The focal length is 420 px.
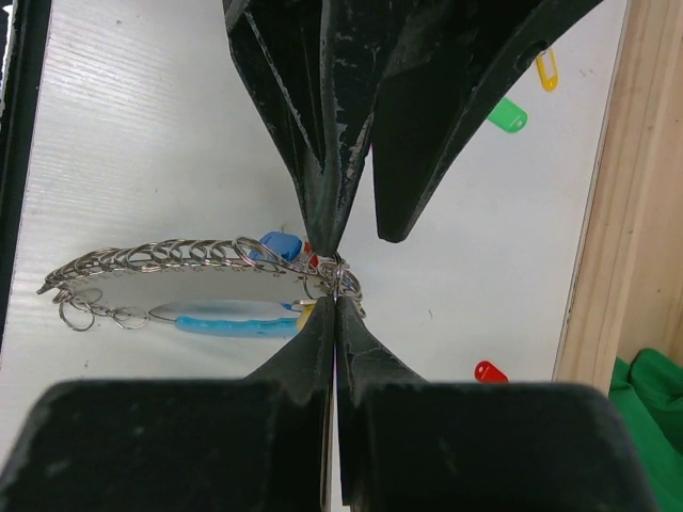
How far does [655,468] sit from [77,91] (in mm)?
551

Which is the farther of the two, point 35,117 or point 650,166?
point 650,166

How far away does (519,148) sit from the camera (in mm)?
396

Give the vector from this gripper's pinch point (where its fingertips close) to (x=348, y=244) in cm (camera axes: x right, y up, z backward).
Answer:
(0.7, 2.7, -17.9)

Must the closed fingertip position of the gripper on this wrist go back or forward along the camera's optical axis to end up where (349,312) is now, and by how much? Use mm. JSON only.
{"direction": "back", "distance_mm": 26}

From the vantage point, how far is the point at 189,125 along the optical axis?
26.9cm

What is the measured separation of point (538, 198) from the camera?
1.358 feet

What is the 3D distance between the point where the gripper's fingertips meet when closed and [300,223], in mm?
167

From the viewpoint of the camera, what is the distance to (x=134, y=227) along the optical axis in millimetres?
262

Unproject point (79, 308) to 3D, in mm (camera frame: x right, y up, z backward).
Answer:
(-159, -31, -251)

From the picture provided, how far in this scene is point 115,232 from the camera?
0.258 meters

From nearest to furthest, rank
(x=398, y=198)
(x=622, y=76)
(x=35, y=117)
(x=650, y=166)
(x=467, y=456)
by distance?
(x=467, y=456) → (x=398, y=198) → (x=35, y=117) → (x=650, y=166) → (x=622, y=76)

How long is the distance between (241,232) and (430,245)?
0.164m

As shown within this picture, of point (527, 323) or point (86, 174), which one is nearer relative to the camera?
point (86, 174)

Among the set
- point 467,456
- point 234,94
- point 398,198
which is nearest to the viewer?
point 467,456

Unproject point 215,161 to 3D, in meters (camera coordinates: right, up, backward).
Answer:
(-0.085, 0.064, -0.279)

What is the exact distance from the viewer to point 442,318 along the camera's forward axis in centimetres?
37.9

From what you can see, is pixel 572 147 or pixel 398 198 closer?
pixel 398 198

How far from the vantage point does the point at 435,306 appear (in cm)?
37.4

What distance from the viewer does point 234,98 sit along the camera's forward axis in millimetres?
279

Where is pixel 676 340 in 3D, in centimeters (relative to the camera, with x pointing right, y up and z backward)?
(44.0, -11.0, -54.2)

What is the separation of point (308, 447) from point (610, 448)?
0.034 meters

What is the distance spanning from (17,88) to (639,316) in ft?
2.093

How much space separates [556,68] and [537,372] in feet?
1.019

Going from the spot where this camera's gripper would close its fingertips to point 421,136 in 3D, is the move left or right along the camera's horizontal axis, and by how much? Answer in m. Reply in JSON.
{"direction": "right", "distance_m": 0.025}

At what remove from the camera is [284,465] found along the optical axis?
40 millimetres

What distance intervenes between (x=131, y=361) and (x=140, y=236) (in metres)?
0.082
